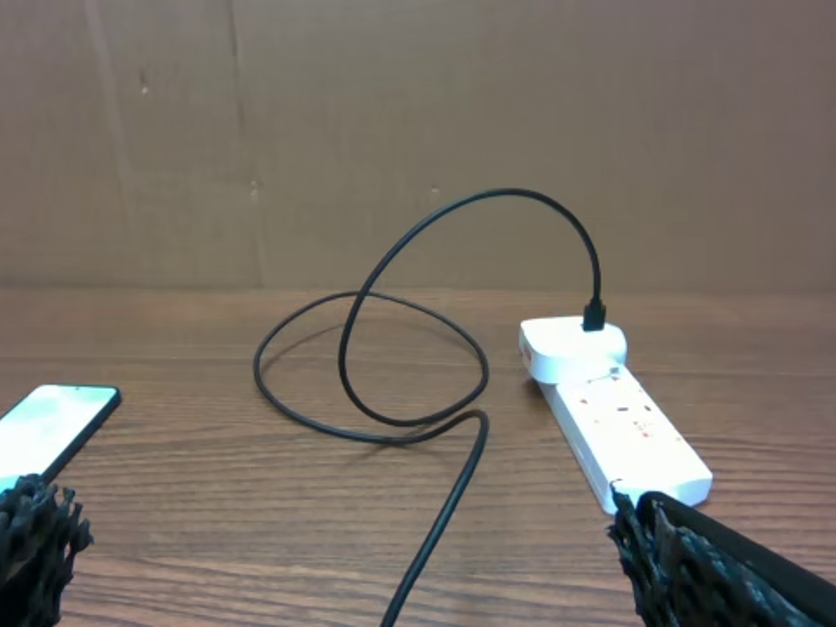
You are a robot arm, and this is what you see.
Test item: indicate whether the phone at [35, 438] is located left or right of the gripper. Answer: left
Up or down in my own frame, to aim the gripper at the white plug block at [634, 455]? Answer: down
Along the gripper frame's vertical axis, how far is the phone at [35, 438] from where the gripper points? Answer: 0.175 m down
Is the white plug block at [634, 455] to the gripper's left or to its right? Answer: right
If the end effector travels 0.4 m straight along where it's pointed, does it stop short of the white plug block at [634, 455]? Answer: no
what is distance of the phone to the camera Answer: approximately 0.396 m
